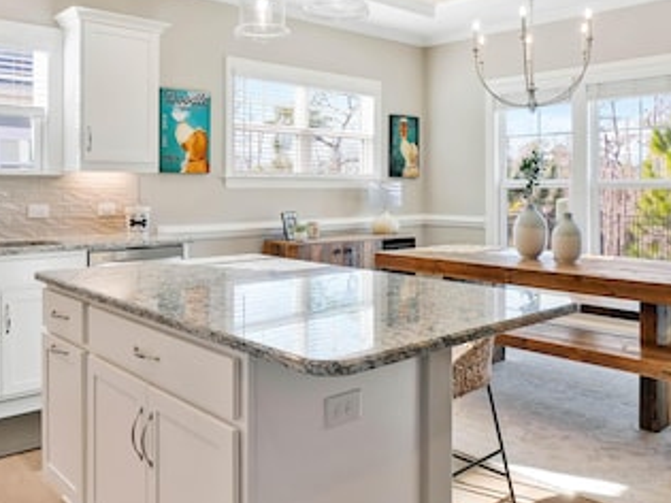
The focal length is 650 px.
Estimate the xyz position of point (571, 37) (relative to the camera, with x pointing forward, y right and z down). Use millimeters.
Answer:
(5412, 2010, -1829)

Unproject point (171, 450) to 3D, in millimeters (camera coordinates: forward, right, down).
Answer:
(1918, -467, 558)

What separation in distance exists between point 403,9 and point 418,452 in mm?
4244

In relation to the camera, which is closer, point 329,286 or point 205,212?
point 329,286

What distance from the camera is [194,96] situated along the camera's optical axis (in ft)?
16.0

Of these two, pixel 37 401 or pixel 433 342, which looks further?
pixel 37 401

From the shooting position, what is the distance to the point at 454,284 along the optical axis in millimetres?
2373

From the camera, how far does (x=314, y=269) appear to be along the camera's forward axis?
2924mm

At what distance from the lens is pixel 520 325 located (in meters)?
1.90

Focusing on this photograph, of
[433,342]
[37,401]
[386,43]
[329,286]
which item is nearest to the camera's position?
[433,342]

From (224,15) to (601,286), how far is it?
3457 millimetres

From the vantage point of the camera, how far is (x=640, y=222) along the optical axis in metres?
5.29

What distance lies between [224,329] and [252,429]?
0.82 feet

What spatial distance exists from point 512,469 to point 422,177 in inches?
159

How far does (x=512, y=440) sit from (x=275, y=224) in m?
2.75

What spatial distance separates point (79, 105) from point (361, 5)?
2.38 m

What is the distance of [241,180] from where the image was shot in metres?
5.23

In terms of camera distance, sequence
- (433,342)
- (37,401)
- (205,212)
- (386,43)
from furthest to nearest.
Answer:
1. (386,43)
2. (205,212)
3. (37,401)
4. (433,342)

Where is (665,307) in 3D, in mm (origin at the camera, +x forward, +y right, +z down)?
(3401, 1689, 277)

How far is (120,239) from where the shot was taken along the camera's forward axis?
4.21 meters

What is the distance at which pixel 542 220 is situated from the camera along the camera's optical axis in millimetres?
4121

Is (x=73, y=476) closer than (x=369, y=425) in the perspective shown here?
No

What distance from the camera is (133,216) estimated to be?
4.52 metres
